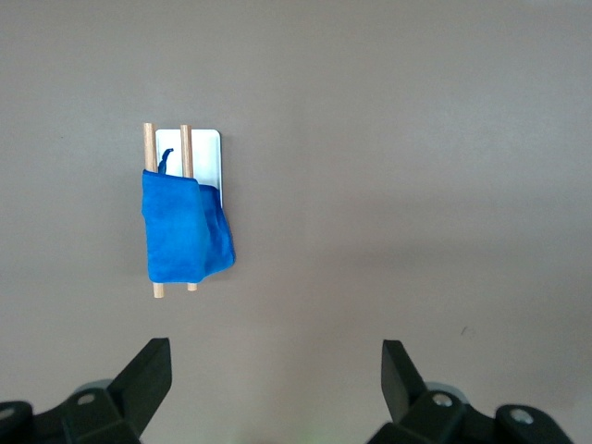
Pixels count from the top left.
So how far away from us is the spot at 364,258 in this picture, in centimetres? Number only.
64.5
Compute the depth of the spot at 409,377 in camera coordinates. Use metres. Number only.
0.120
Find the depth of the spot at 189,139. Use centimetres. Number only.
50.0
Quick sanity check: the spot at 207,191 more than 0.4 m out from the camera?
yep
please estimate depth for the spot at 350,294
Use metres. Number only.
0.655
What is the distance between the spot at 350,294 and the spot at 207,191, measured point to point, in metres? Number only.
0.311
